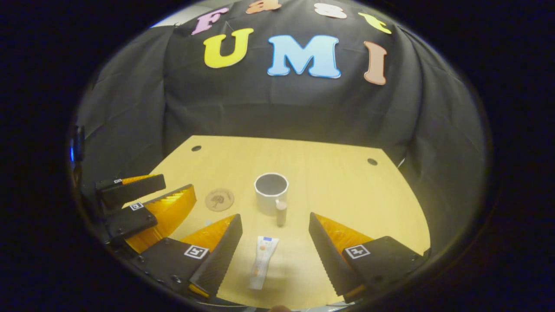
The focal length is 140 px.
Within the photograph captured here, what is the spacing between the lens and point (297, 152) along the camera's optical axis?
58.0 cm

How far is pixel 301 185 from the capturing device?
42.0 centimetres

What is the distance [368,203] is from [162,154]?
47.87 inches

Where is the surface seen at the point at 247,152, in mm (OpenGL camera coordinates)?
(-134, 36, -580)

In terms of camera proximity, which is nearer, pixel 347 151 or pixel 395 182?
pixel 395 182

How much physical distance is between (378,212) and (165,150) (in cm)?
124.5

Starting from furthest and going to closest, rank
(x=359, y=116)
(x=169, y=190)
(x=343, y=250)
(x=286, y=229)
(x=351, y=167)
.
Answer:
(x=359, y=116) > (x=351, y=167) > (x=169, y=190) > (x=286, y=229) > (x=343, y=250)

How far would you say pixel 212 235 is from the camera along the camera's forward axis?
89 mm

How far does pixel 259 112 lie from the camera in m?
0.698

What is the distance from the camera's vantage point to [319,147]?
0.615m

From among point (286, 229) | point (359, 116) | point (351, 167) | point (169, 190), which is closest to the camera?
point (286, 229)

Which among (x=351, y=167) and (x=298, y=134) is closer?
(x=351, y=167)

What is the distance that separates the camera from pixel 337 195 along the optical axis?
0.380 meters

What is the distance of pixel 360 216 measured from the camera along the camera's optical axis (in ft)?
1.006

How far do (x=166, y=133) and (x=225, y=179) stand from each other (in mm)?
797

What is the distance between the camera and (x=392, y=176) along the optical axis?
42.9 centimetres

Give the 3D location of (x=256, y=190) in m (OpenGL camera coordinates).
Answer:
(-0.049, -0.072, -0.290)

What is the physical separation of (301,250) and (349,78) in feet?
2.571

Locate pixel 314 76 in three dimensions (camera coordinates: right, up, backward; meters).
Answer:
(0.172, 0.461, -0.542)

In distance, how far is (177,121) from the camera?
75.2cm

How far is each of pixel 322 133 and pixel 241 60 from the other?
2.113ft

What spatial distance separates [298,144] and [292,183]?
0.909 ft

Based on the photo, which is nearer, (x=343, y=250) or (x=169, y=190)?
(x=343, y=250)
